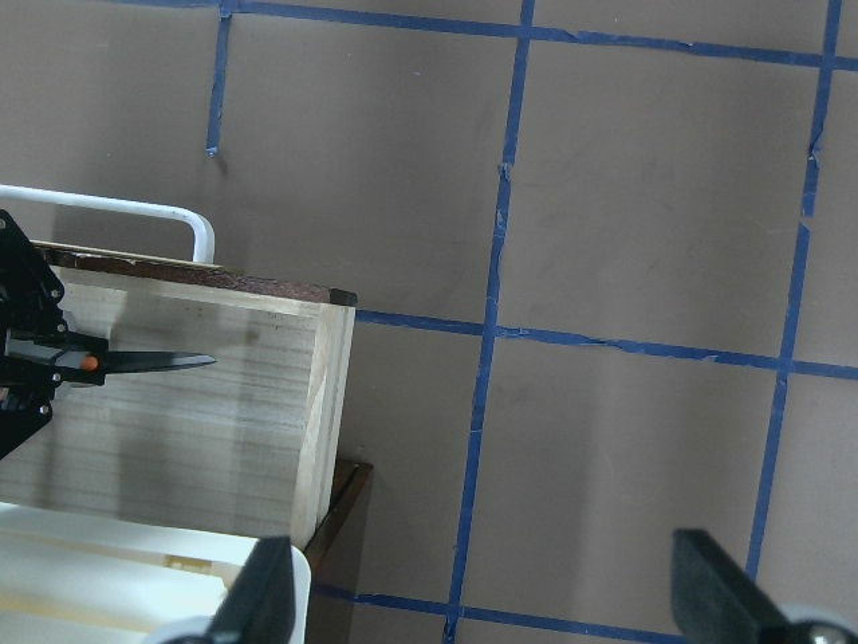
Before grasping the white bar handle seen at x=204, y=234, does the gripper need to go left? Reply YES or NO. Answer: YES
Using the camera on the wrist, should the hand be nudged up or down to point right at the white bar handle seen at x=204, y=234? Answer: Up
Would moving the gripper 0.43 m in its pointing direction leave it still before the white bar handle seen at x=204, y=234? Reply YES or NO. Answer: NO
